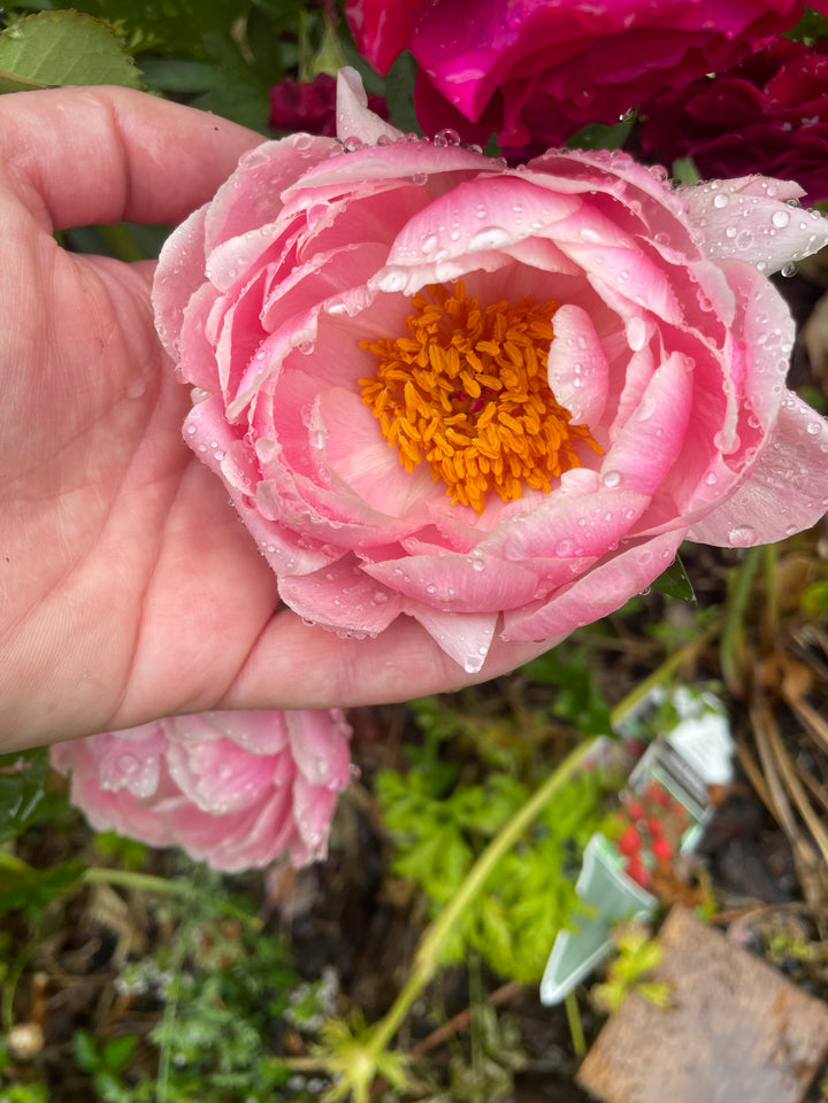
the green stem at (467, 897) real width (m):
0.005
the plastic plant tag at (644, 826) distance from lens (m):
0.388
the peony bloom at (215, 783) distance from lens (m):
0.294
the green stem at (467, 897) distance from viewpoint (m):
0.365
